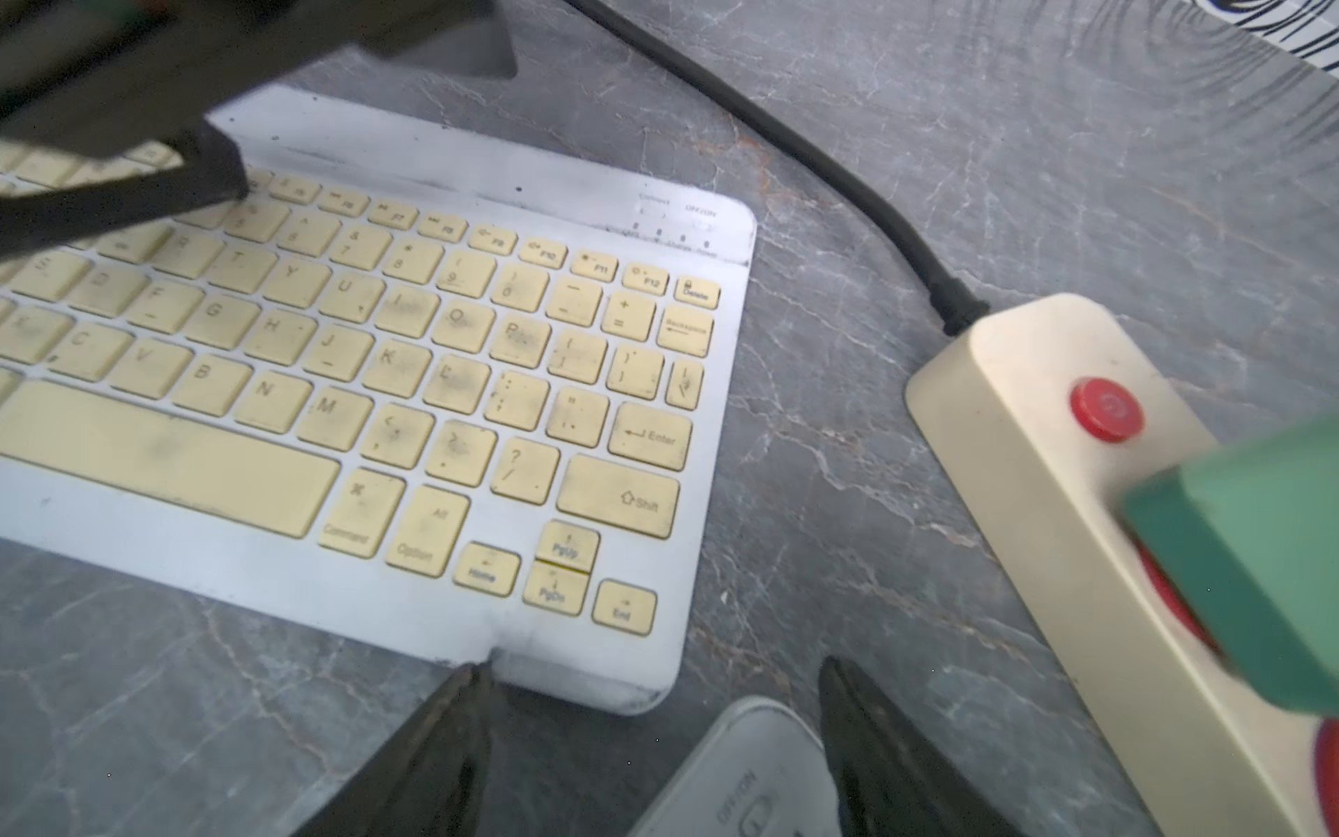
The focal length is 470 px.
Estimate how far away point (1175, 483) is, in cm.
8.8
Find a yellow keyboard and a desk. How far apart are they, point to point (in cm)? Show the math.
Yellow keyboard: at (378, 364), depth ≈ 13.1 cm
Desk: at (835, 472), depth ≈ 13.0 cm
Difference across the image ≈ 13.1 cm
Depth difference = 13.1 − 13.0 = 0.1 cm
Total distance = √(difference across the image² + depth difference²) = √(13.1² + 0.1²) = 13.1 cm
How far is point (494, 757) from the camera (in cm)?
9.8
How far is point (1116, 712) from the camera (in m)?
0.105
